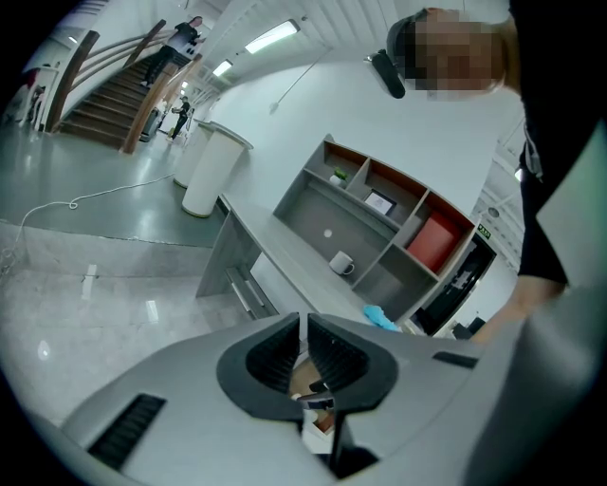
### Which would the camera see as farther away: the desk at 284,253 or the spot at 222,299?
spot at 222,299

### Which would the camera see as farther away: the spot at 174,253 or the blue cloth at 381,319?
spot at 174,253

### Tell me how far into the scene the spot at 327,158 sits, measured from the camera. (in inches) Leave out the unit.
34.1

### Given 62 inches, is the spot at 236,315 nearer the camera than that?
yes

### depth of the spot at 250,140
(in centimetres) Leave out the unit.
139.8

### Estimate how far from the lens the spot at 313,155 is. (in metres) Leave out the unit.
0.778

